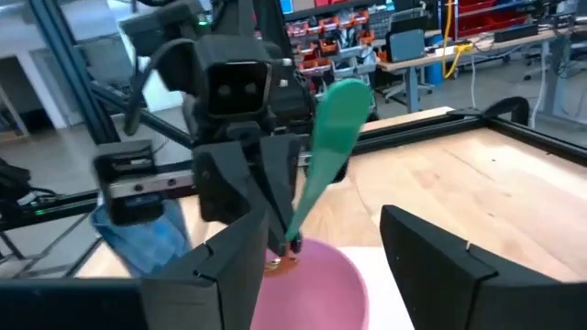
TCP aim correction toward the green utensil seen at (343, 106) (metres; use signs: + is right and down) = [0.005, -0.040]
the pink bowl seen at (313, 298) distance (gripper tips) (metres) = 0.181
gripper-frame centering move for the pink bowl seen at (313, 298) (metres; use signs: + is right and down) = [0.006, 0.145]
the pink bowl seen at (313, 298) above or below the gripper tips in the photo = below
